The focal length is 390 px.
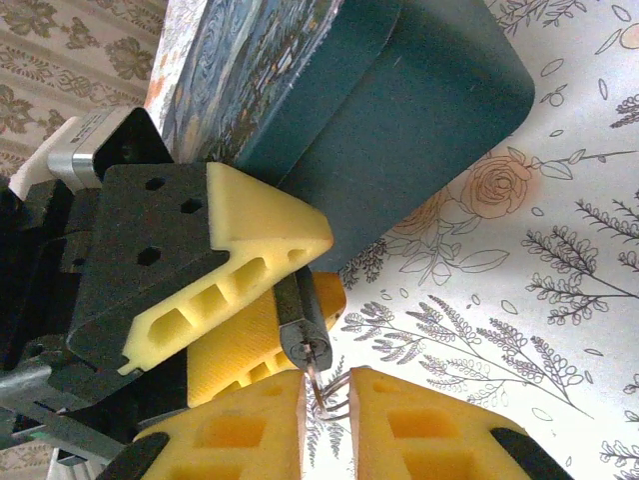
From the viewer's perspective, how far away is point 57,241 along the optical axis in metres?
0.109

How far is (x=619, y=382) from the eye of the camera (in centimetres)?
11.8

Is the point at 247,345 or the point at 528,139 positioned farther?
the point at 528,139

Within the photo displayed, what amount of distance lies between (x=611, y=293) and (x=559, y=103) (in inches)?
2.82

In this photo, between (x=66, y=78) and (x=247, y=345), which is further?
(x=66, y=78)

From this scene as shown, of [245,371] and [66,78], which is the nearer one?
[245,371]

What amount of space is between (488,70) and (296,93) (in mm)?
53

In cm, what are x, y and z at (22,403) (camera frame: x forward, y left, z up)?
(8.7, 6.8, -3.7)

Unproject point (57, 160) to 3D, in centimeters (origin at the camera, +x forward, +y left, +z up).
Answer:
(14.4, 9.9, 3.0)

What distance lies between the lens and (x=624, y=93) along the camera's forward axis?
0.130 meters

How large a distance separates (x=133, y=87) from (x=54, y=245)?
628mm

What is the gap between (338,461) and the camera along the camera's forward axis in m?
0.190

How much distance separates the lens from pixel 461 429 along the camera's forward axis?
6.4cm

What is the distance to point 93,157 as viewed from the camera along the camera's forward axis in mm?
143

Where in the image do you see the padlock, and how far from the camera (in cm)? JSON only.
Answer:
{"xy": [298, 319], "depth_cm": 10.1}

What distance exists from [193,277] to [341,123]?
57mm

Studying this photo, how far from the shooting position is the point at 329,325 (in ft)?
0.472

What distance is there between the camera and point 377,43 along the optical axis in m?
0.090
